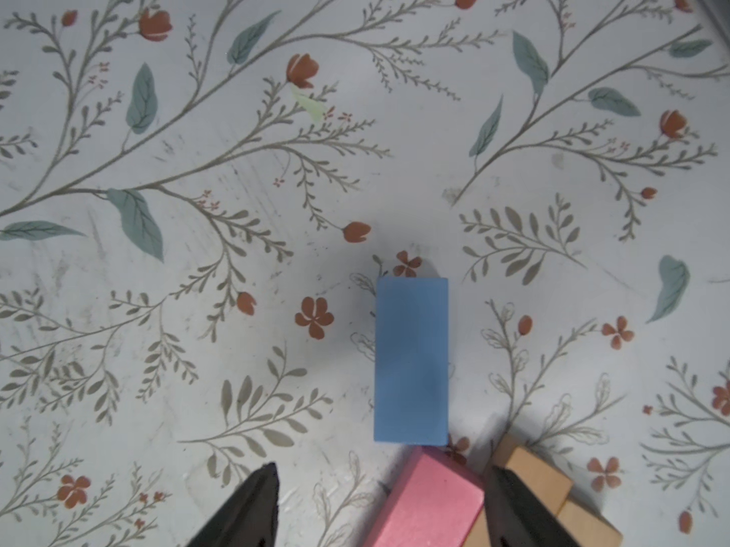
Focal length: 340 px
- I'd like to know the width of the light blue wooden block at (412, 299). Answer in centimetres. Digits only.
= 2.8
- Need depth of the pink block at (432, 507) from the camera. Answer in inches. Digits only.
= 5.1
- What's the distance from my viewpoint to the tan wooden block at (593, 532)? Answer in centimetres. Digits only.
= 12.6
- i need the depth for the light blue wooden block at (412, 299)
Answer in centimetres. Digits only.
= 13.4
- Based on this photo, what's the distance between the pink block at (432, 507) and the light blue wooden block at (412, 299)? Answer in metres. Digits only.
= 0.075
